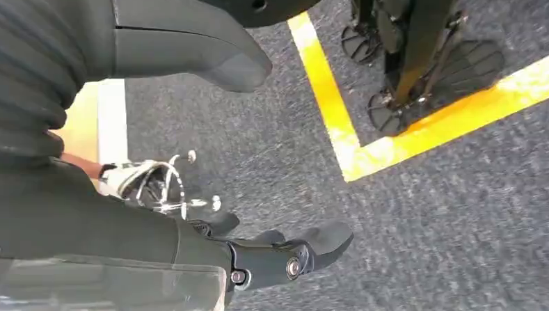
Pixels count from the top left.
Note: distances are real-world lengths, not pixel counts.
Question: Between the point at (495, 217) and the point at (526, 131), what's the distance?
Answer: 151 millimeters

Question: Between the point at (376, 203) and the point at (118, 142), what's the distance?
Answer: 1279 millimeters

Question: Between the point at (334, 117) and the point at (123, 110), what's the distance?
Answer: 1149 millimeters

